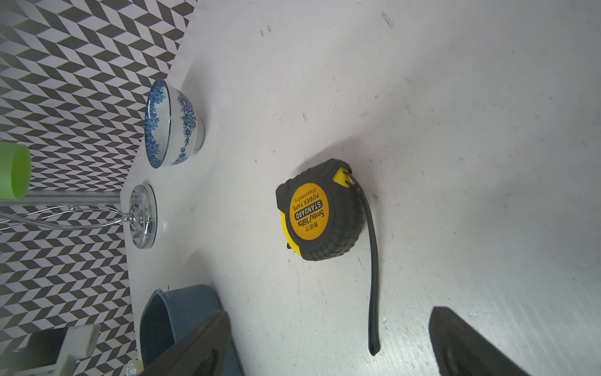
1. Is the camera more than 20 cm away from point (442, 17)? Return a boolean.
False
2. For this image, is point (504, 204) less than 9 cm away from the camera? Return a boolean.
False
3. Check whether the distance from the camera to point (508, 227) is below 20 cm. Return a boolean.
True
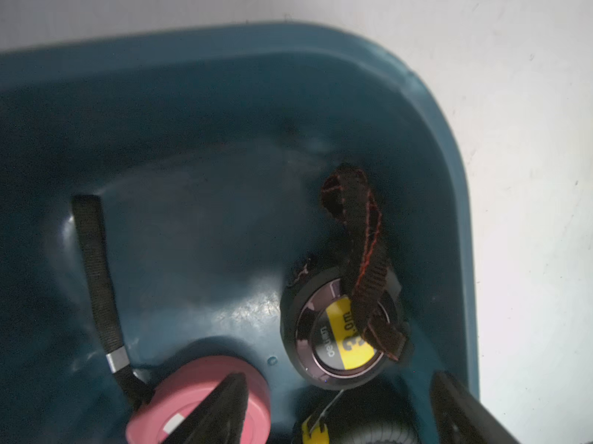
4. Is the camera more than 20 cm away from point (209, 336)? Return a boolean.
False
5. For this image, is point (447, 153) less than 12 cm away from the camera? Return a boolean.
True
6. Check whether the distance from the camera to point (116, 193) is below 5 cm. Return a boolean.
False
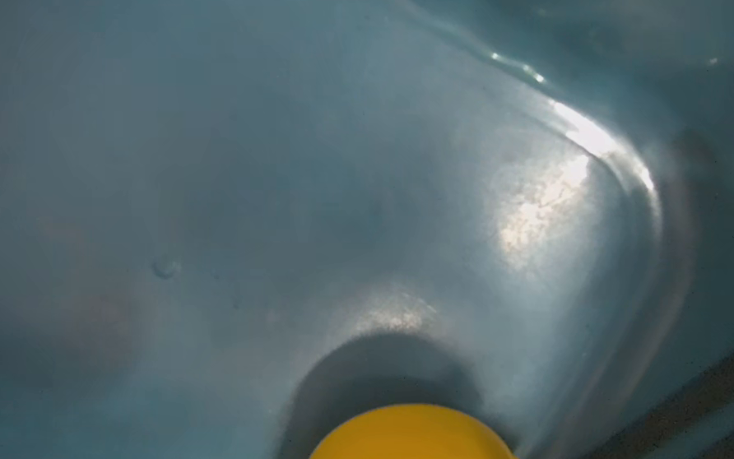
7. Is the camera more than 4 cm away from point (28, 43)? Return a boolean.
True
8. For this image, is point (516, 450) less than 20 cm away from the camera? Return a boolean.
True
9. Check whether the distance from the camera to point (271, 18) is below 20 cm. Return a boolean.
True
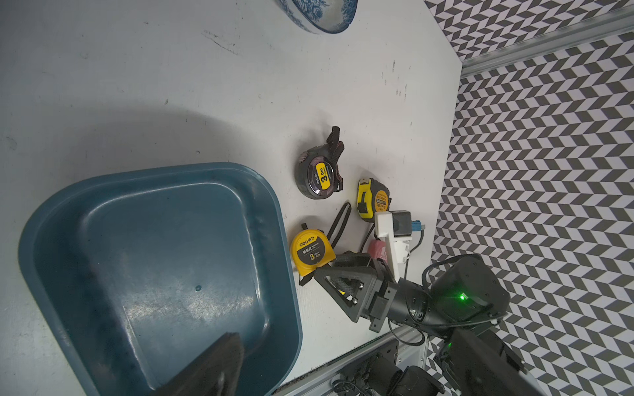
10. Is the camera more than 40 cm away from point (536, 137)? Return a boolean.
True
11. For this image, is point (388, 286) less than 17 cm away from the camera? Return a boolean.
False
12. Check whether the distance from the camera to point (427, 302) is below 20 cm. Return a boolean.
False
